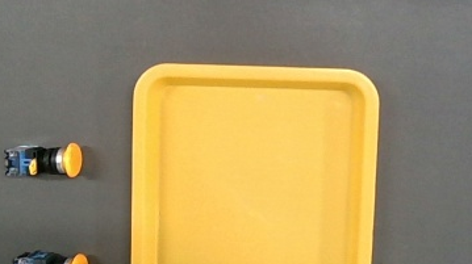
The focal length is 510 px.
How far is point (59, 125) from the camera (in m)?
0.59
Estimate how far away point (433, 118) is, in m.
0.57
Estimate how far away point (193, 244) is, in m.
0.59
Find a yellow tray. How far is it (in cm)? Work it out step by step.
Position in the image: (254, 214)
Opposite edges: (131, 211), (374, 220)
Apparent span = √((374 - 131)² + (220 - 211)²) = 243 px
Real span ≈ 26.8 cm
Depth = focal length · real span / apparent span = 510 · 26.8 / 243 = 56.2 cm
